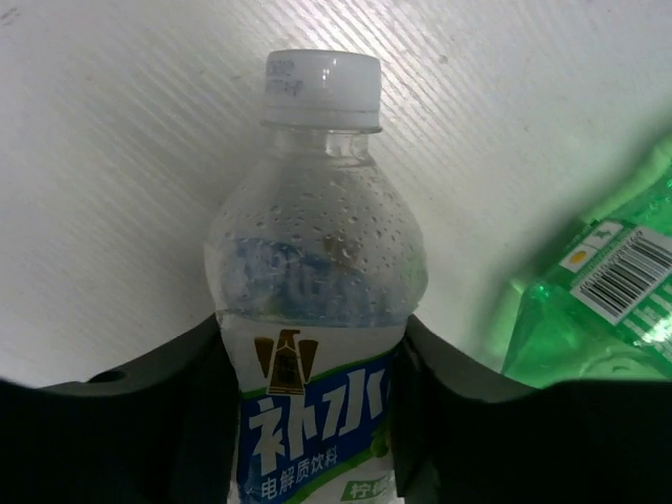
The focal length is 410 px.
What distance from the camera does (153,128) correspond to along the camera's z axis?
139mm

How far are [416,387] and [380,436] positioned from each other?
3.6 centimetres

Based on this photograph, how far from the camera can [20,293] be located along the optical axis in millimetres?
157

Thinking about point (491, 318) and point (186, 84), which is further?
point (491, 318)

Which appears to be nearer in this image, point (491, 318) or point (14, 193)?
point (14, 193)

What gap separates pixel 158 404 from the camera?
0.062 metres

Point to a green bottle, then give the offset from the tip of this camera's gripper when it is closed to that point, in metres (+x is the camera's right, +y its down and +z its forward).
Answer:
[604, 289], offset (0.093, -0.007, -0.018)

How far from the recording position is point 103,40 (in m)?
0.128

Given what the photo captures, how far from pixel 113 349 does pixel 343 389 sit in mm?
118

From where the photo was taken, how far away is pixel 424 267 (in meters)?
0.164

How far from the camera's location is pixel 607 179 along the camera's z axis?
163 millimetres

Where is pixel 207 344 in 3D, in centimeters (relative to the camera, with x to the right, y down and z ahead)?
(-3.0, 2.0, 9.5)

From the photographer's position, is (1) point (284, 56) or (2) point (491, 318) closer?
(1) point (284, 56)

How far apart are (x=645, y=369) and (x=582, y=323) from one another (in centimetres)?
2.2

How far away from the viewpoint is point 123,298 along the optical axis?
162 millimetres

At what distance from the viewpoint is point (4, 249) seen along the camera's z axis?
0.491 ft

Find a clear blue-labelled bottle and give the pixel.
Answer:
[315, 273]

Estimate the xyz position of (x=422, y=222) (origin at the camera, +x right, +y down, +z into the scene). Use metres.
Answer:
(0.034, -0.014, 0.162)

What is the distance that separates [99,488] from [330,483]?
68 millimetres
